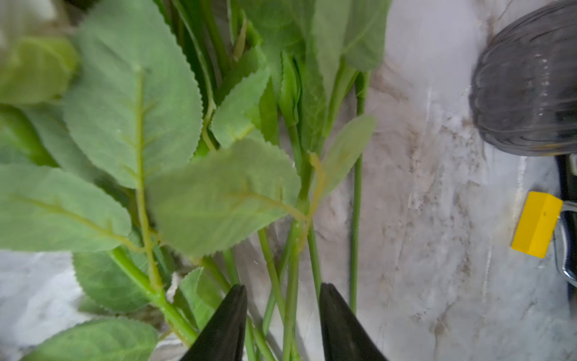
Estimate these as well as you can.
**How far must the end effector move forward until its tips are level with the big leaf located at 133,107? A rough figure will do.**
The remaining forward travel before the fingers are even with the big leaf located at 133,107 is 9 mm.

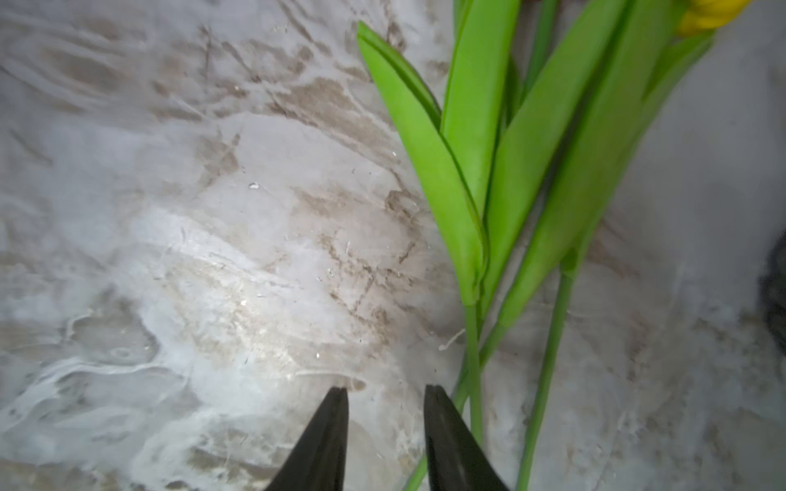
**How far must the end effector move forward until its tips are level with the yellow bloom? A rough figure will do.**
The remaining forward travel before the fingers are even with the yellow bloom is 60 mm.

